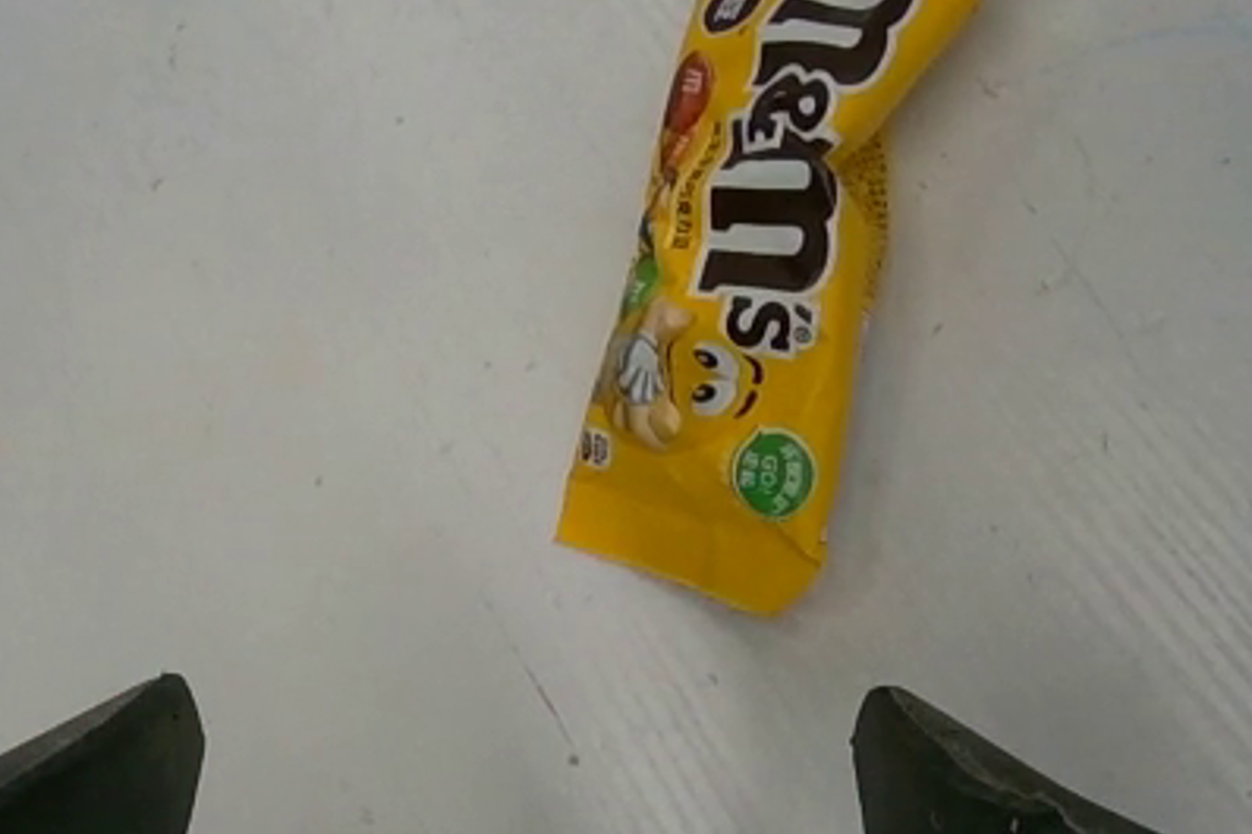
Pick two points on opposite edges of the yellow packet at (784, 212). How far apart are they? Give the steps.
Physical size ≈ 4.5 cm
Endpoints: (654, 172), (882, 243)
Apparent size = √((882 - 654)² + (243 - 172)²) = 239 px
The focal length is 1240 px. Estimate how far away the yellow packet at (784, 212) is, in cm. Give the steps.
Depth = focal length · physical size / apparent size = 1240 · 4.5 / 239 = 23.3 cm
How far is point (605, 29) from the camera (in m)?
0.268
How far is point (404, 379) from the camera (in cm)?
28.1
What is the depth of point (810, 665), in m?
0.240
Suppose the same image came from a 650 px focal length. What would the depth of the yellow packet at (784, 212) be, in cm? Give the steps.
Depth = focal length · physical size / apparent size = 650 · 4.5 / 239 = 12.2 cm
